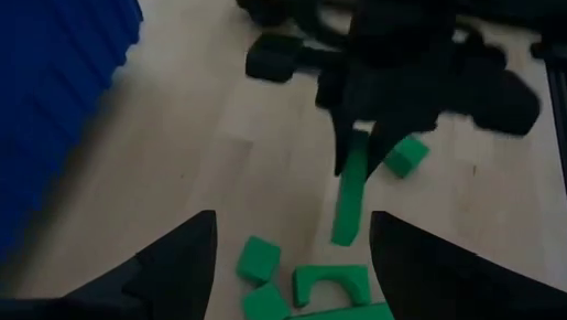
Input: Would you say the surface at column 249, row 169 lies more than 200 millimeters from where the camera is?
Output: Yes.
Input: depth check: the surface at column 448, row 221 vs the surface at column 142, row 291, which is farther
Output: surface at column 448, row 221
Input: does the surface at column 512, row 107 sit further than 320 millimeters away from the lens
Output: No.
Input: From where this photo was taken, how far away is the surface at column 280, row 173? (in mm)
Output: 366
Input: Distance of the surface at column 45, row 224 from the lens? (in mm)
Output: 315
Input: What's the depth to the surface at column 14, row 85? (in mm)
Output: 229
